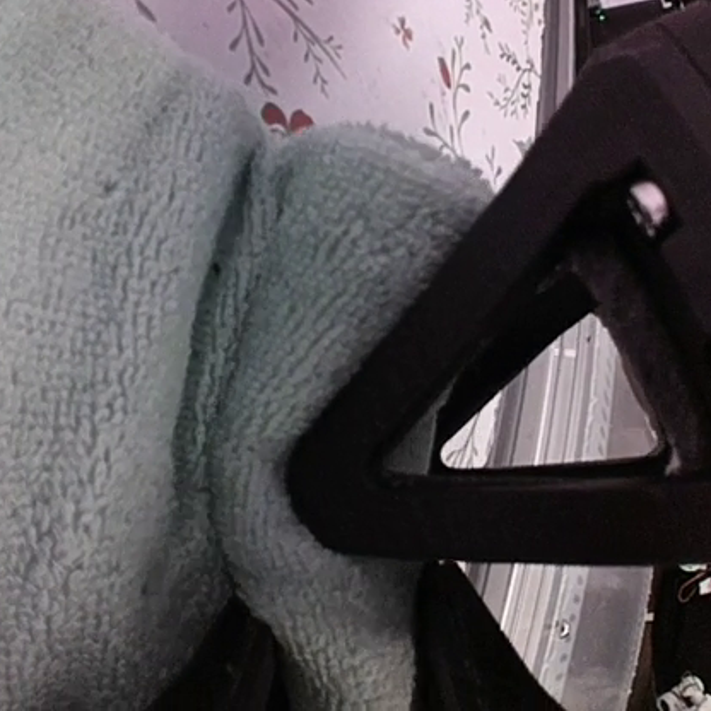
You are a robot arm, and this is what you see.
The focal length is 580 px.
<question>how should the end effector move to reach the towel at 93,293, relative to itself</question>
<answer>1.3 in to the left, 2.2 in up and 0.1 in forward in the hand's frame.</answer>
